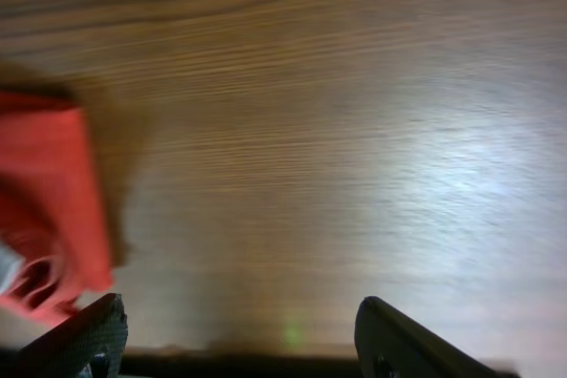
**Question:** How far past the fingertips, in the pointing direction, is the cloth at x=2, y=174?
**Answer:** 118 mm from the fingertips.

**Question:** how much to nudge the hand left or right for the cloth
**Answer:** 146 mm left, roughly.

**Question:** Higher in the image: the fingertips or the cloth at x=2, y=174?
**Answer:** In the image, the cloth at x=2, y=174 appears higher than the fingertips.

